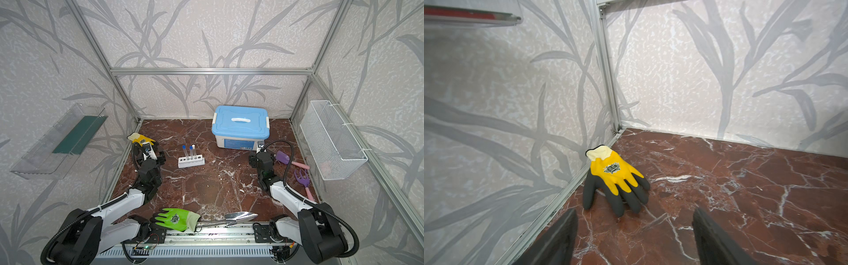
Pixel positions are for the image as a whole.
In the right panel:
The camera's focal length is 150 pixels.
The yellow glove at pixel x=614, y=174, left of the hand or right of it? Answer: left
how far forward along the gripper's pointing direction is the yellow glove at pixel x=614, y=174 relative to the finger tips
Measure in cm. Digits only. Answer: 21.4
